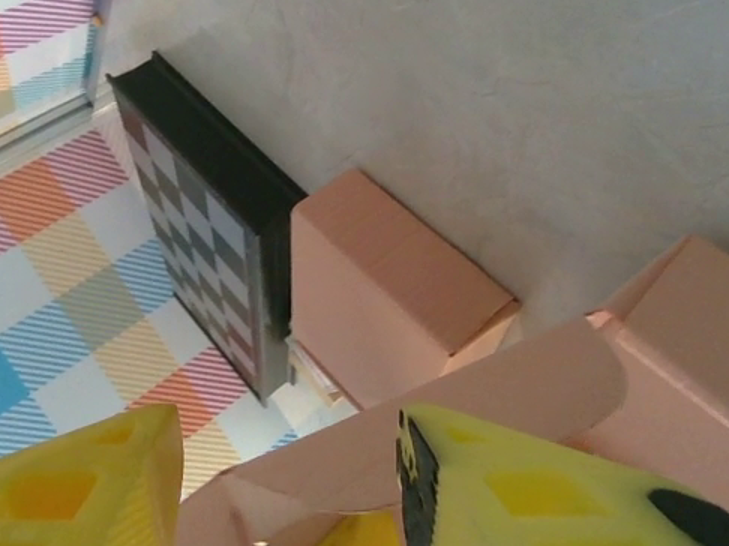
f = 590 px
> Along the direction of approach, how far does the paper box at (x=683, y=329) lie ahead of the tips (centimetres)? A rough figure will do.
5 cm
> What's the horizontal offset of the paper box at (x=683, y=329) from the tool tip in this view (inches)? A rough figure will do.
4 in to the right
